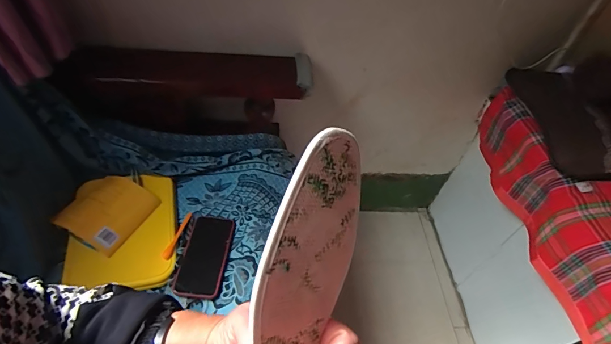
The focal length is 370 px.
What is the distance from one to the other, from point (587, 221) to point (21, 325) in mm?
857

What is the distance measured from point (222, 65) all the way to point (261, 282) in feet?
2.23

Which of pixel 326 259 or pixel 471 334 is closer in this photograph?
pixel 326 259

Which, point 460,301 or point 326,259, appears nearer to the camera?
point 326,259

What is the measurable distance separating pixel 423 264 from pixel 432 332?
210 millimetres

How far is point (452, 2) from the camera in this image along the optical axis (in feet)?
2.65

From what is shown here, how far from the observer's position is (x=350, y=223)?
0.24m

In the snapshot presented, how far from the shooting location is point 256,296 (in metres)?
0.19

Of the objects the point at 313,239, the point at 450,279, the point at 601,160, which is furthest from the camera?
the point at 450,279

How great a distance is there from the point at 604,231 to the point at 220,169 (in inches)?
30.14

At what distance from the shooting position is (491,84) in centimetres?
95.0

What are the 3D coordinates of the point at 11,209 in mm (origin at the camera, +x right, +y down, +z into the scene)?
(-476, 61, 597)

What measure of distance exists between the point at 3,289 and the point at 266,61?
0.65 m

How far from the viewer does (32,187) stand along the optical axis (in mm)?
637

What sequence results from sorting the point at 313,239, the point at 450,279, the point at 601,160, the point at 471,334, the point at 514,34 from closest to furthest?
1. the point at 313,239
2. the point at 601,160
3. the point at 514,34
4. the point at 471,334
5. the point at 450,279

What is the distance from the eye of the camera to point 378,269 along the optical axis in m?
1.21

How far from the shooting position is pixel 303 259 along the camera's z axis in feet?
0.69

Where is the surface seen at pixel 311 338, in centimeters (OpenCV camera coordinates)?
(0.4, 10.6, 23.5)

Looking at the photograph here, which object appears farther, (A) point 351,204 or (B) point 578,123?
(B) point 578,123

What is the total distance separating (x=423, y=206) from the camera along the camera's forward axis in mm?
1376

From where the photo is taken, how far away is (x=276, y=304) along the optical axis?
20.2 centimetres

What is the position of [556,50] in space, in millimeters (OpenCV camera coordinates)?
(594, -287, 870)

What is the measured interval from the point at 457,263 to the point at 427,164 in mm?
338
